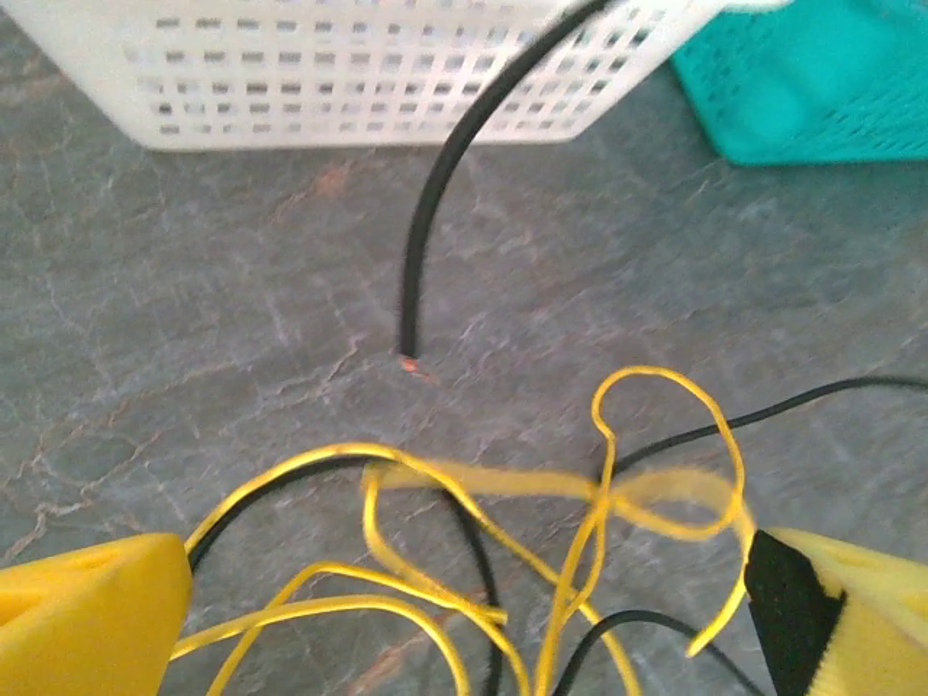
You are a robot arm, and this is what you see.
Question: Which of the image's two halves, left or right, should you print if you want the part of the teal basket seen at (814, 80) out of the print?
Answer: left

Question: Suppose the image were accidentally flipped left-to-right. On which side of centre would the teal basket seen at (814, 80) then be, right or left?
Answer: left

